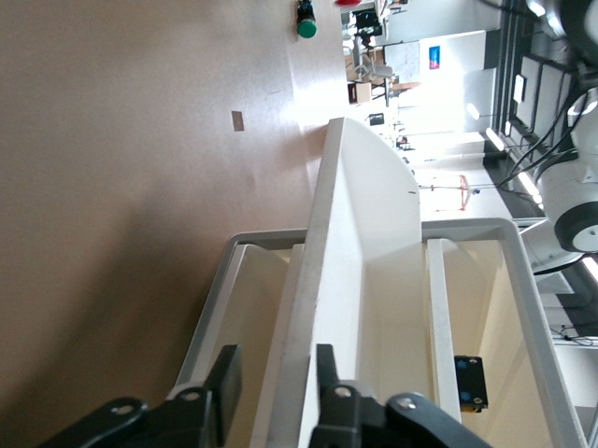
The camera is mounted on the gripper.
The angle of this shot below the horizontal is 16 degrees.
